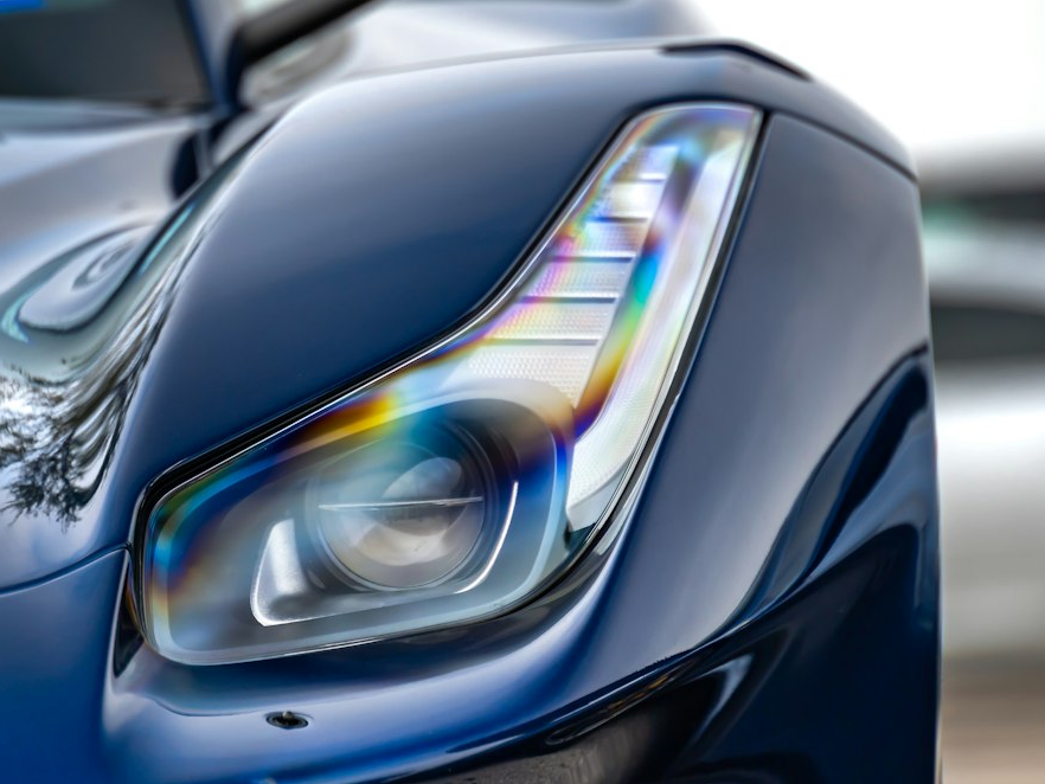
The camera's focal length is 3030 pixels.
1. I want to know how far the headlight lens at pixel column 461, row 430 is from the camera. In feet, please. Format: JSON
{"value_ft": 5}
